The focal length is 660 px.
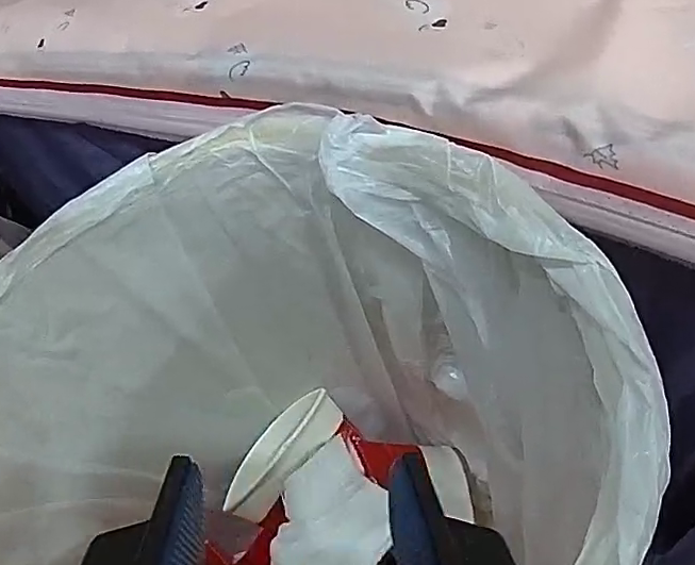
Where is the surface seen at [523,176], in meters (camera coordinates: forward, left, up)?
(0.214, -0.059, 0.036)

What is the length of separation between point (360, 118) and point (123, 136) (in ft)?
0.49

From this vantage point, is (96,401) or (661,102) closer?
(661,102)

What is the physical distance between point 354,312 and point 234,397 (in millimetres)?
96

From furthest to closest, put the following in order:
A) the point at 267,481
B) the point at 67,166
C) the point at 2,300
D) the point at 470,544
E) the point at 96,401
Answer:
the point at 67,166, the point at 267,481, the point at 96,401, the point at 2,300, the point at 470,544

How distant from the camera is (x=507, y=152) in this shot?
213 millimetres

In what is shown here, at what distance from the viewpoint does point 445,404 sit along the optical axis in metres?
0.33

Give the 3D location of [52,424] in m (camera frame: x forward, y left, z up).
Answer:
(0.273, 0.133, -0.064)

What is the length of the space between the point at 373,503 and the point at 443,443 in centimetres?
7.8

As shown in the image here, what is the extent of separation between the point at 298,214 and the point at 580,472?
155 millimetres

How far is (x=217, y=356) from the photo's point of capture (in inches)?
13.44

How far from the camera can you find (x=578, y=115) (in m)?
0.20

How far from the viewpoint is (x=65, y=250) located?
0.854 ft

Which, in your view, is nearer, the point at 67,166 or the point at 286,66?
the point at 286,66

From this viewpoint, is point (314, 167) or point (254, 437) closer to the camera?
point (314, 167)

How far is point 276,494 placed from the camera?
0.36 m

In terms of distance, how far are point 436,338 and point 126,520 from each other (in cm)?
17.9

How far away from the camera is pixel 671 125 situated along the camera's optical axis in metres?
0.19

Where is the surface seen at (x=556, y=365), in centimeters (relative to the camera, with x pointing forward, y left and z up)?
(20.5, -6.8, -2.6)

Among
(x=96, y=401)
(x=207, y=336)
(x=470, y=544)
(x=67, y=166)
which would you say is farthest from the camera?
(x=67, y=166)

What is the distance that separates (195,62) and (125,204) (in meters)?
0.07

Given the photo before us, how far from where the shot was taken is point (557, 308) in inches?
7.69

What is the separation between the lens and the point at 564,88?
208 millimetres
